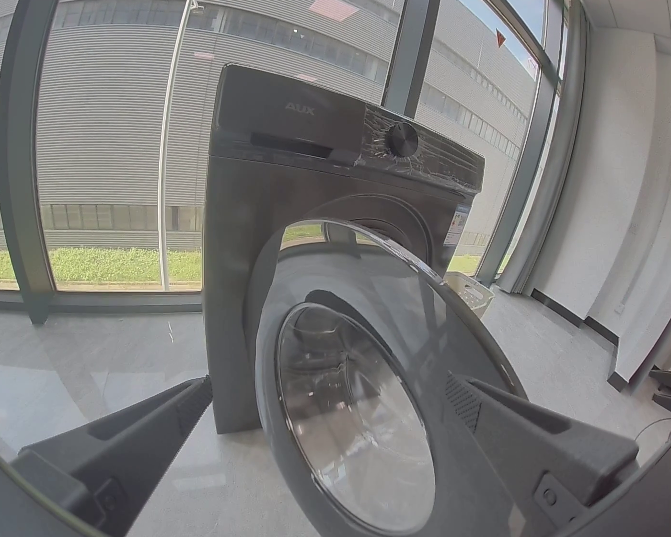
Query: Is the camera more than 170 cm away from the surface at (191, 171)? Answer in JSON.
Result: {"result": false}
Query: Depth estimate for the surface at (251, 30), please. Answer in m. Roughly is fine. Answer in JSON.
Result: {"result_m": 0.62}
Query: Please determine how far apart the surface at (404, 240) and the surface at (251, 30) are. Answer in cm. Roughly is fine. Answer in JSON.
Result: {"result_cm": 89}
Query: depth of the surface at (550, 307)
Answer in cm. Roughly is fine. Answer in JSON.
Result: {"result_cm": 196}
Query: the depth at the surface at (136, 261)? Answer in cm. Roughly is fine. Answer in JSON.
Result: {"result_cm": 84}
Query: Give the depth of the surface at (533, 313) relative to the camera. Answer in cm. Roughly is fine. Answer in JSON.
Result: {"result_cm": 179}
